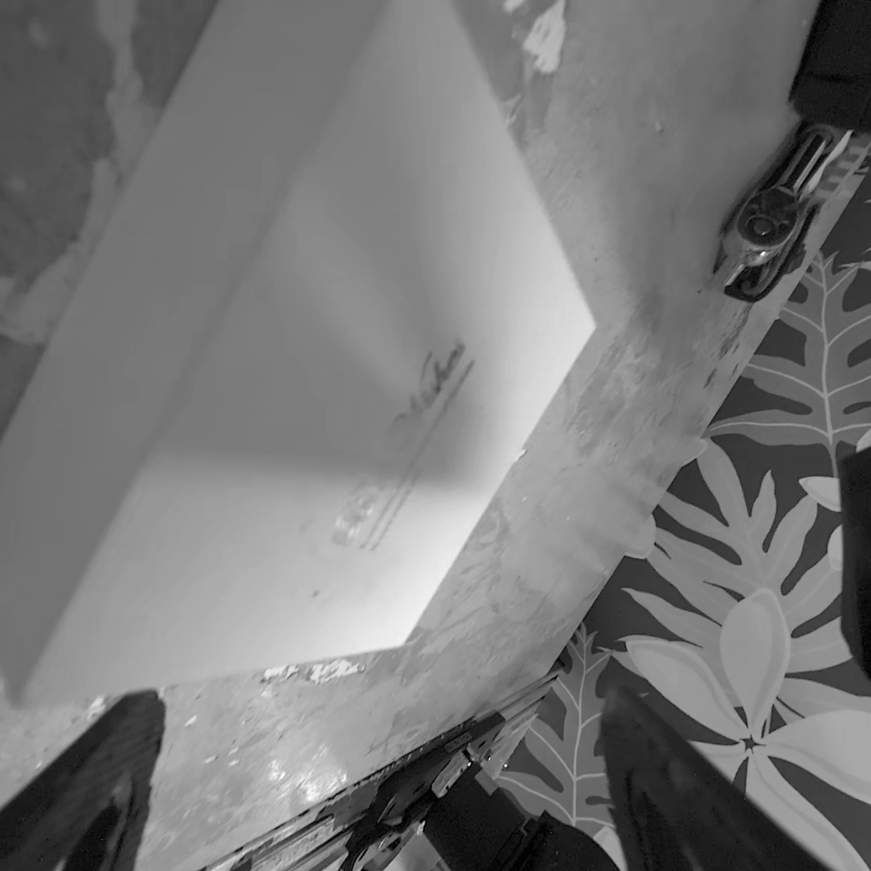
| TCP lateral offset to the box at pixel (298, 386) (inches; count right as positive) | -0.5 |
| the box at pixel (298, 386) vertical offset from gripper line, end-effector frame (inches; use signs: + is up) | +2.5 |
